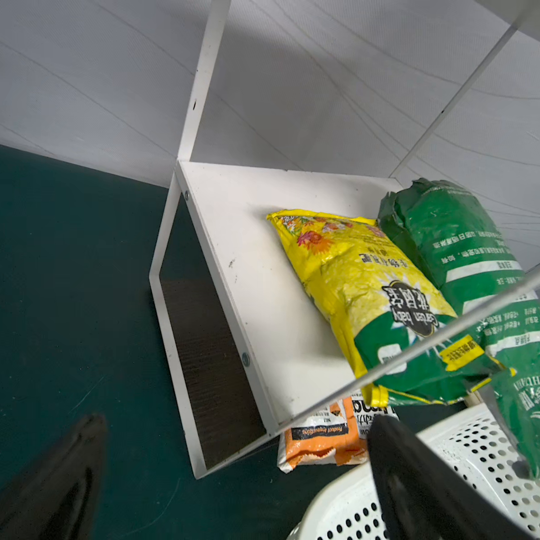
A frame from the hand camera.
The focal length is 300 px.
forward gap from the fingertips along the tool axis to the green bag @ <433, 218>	16 centimetres
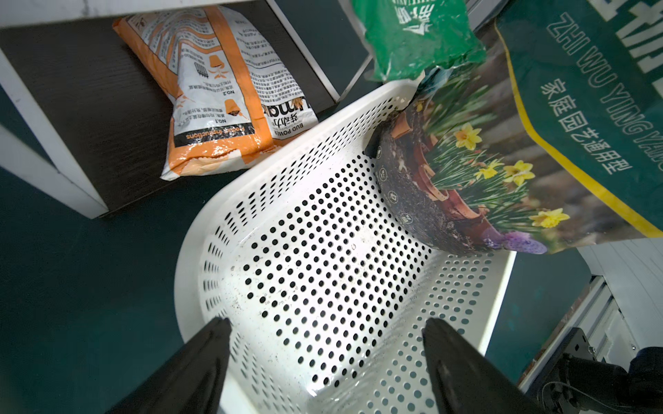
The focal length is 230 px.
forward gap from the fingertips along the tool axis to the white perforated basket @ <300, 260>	13 centimetres
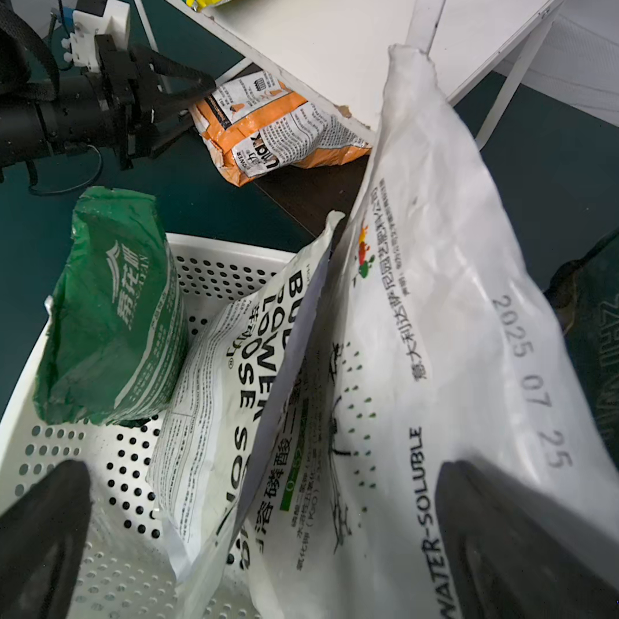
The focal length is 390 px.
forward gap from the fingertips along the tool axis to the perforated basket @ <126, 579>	9 centimetres
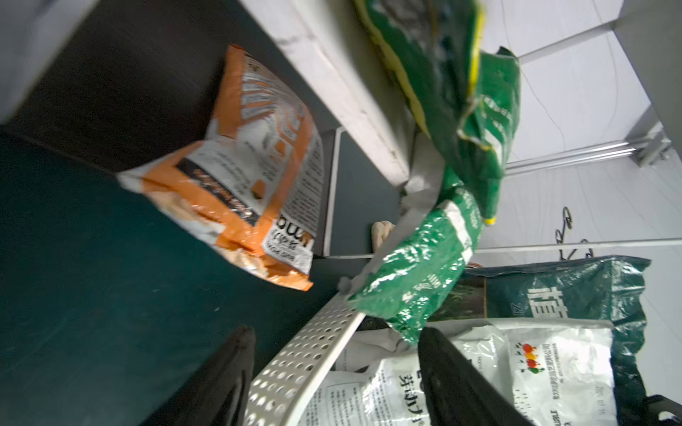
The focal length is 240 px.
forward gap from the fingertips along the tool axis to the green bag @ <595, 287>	13 centimetres
